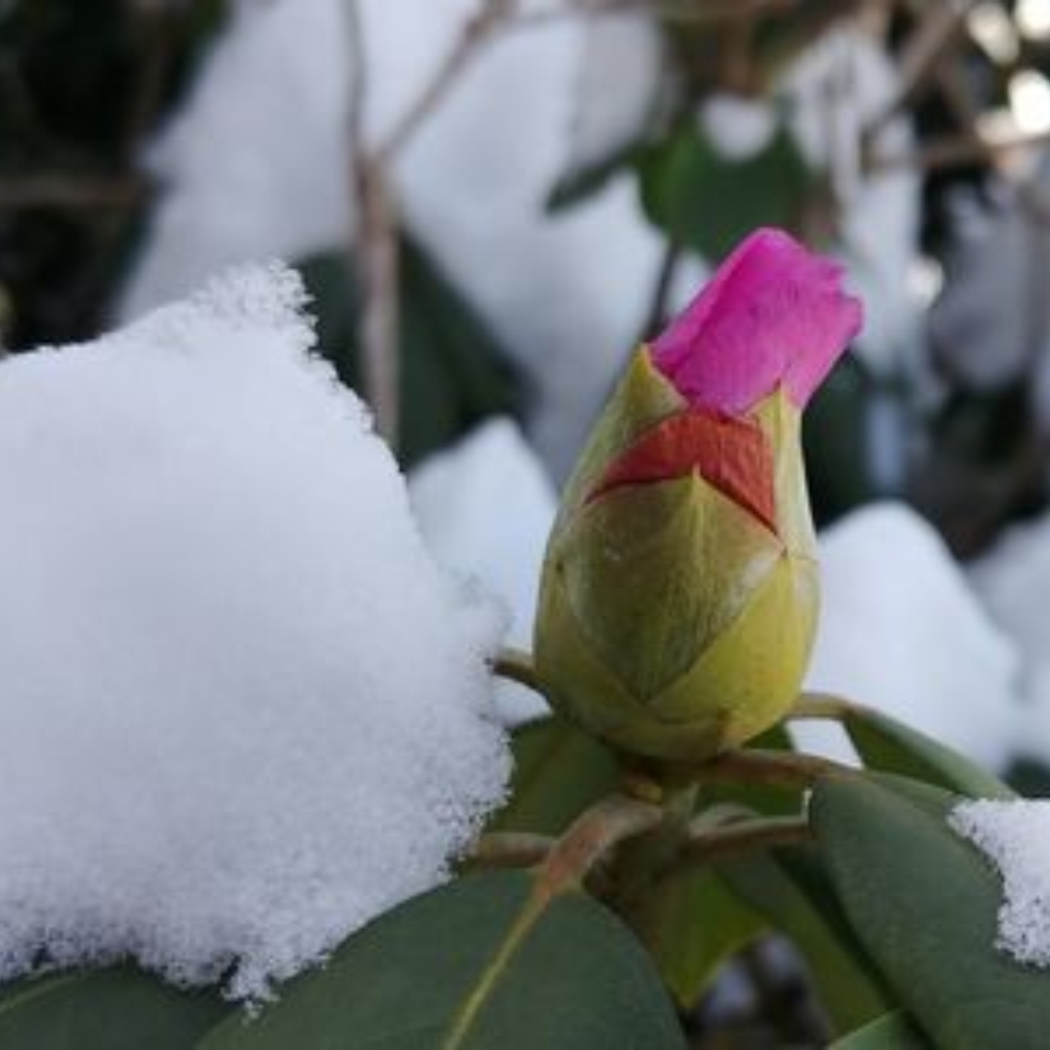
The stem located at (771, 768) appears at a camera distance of 26.3cm.
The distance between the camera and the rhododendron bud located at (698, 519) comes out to 24.6cm.
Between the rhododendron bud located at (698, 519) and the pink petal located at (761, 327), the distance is 1.8cm.
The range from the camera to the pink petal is 25.5cm.
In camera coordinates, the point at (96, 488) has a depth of 25.2cm.
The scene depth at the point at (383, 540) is 25.7cm.
